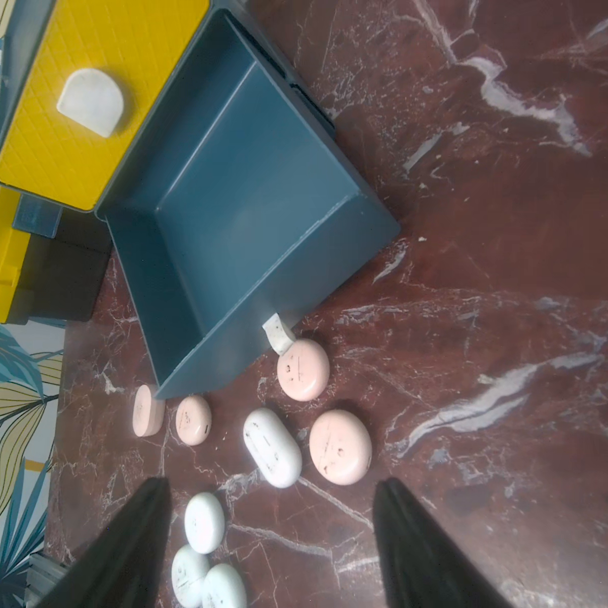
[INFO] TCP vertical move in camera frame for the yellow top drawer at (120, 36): Up
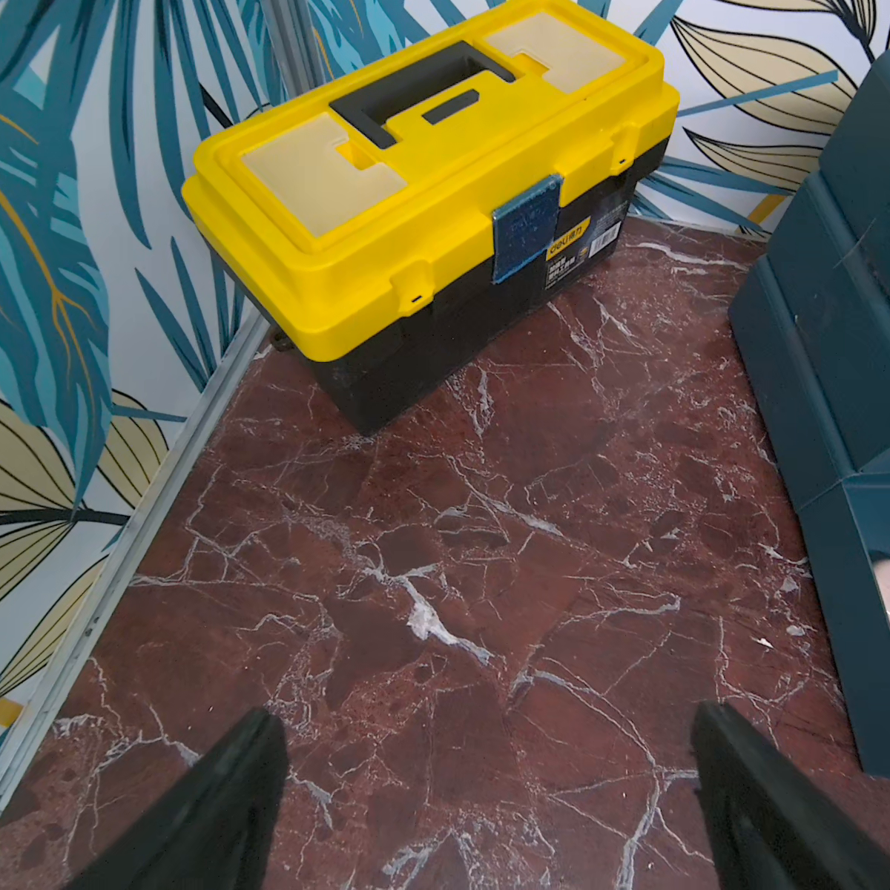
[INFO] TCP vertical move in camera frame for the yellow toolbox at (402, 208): Up
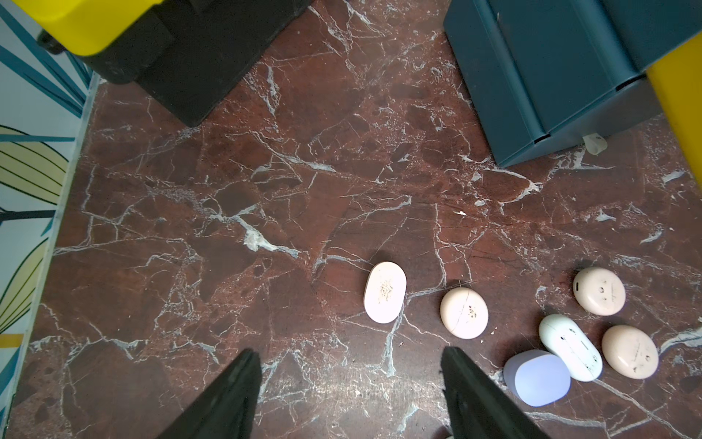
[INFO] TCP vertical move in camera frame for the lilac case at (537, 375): Down
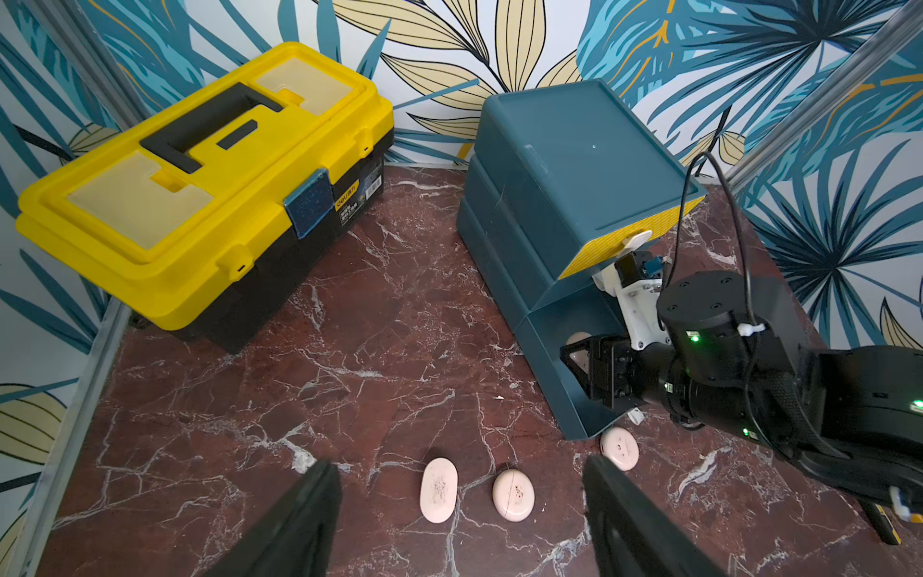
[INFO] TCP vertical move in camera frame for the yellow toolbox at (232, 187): Up
